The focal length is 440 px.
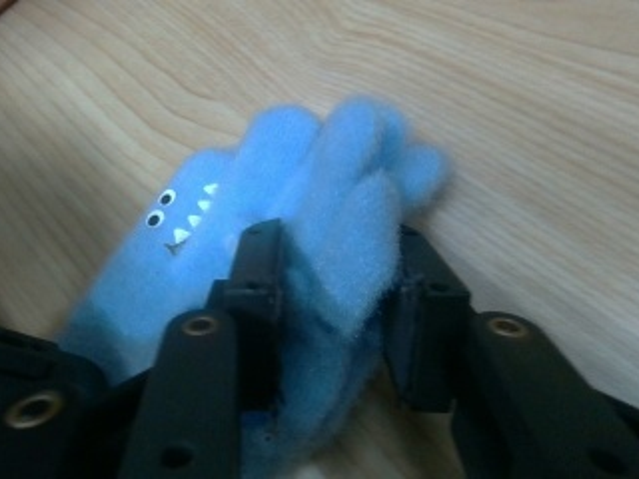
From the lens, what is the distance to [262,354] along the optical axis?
0.237 feet

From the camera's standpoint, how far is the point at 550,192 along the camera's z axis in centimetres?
11.6

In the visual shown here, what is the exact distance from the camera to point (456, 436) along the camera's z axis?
74mm

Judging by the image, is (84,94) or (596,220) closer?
(596,220)

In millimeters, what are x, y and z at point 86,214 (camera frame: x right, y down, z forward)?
(-78, -8, 140)

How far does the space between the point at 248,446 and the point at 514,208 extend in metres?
0.086

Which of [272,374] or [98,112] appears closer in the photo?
[272,374]

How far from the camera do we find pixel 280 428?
78 mm

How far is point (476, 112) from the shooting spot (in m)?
0.128

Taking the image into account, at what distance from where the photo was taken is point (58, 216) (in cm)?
14.1

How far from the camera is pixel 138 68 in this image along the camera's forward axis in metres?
0.161

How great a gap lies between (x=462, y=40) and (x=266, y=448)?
0.423ft

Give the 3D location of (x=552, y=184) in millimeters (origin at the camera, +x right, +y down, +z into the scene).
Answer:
(60, -14, 117)

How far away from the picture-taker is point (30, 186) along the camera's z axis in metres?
0.149

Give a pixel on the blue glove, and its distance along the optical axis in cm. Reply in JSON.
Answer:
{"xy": [326, 244], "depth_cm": 8.2}

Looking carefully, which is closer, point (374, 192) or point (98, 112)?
point (374, 192)

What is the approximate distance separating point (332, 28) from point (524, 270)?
0.332 ft

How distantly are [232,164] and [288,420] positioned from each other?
0.058 m
